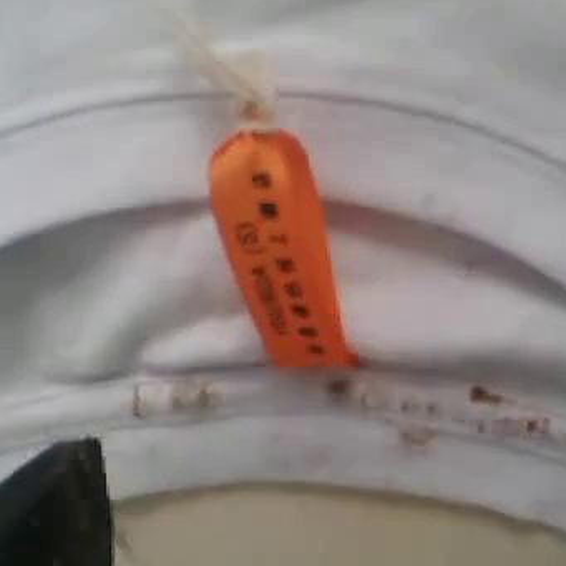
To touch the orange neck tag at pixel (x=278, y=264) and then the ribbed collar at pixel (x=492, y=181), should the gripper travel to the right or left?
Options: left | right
right
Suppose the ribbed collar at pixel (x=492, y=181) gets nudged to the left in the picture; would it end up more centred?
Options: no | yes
yes
